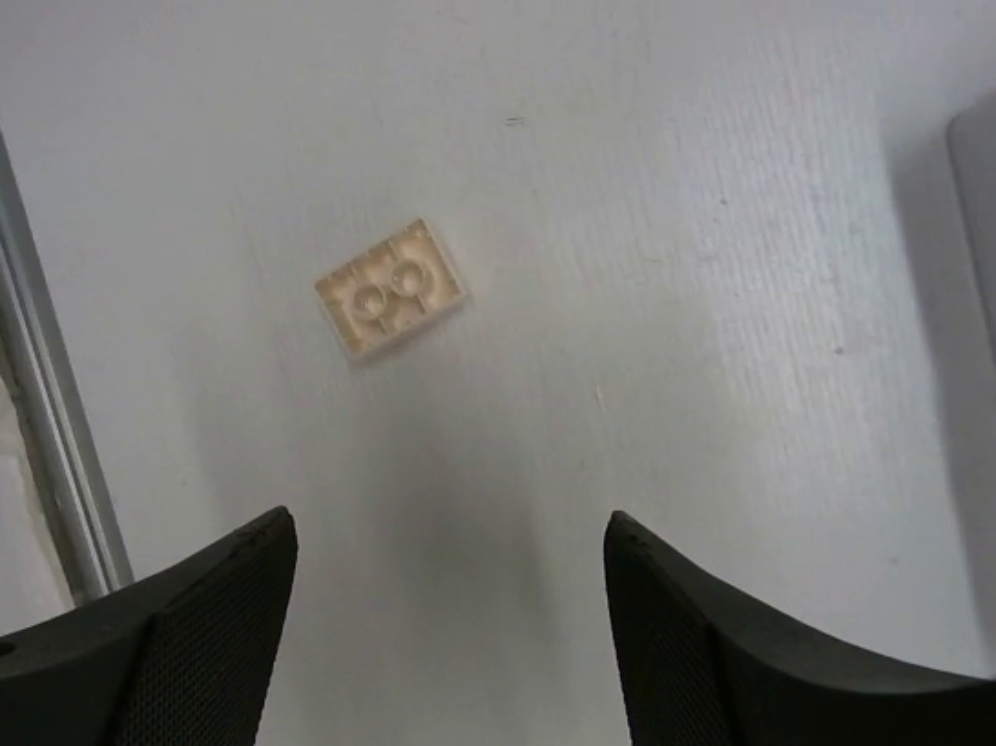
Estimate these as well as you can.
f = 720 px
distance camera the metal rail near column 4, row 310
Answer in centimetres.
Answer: ~29.8 centimetres.
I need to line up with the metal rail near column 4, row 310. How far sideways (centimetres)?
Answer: 19.5 centimetres to the left.
